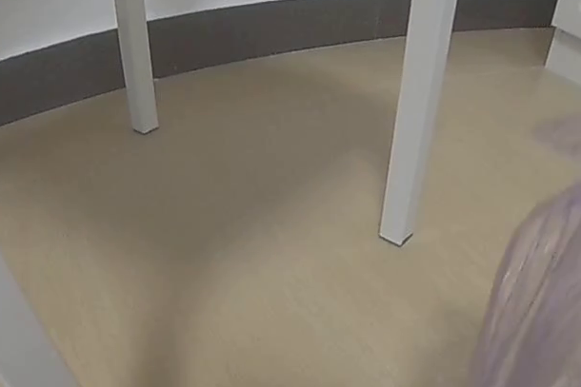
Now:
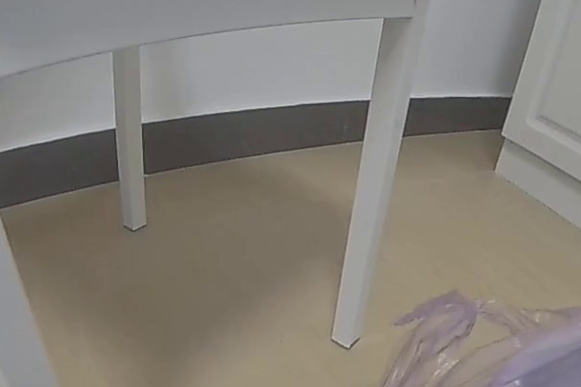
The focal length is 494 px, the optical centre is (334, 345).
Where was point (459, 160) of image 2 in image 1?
[505, 55]
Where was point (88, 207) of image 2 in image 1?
[94, 116]
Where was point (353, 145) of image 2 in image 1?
[391, 30]
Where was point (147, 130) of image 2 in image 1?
[154, 24]
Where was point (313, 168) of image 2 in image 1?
[346, 63]
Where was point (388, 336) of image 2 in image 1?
[445, 232]
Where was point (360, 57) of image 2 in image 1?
out of view
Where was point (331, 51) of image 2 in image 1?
out of view
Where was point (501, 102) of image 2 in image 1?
out of view
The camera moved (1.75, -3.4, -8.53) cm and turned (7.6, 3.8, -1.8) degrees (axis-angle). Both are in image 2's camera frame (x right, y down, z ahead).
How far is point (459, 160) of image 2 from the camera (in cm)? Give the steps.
Match in image 1: (505, 55)
Lens distortion: too large to triangulate
Depth ≈ 103.1 cm
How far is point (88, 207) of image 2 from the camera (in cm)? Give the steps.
Match in image 1: (94, 116)
Lens distortion: too large to triangulate
Depth ≈ 71.0 cm
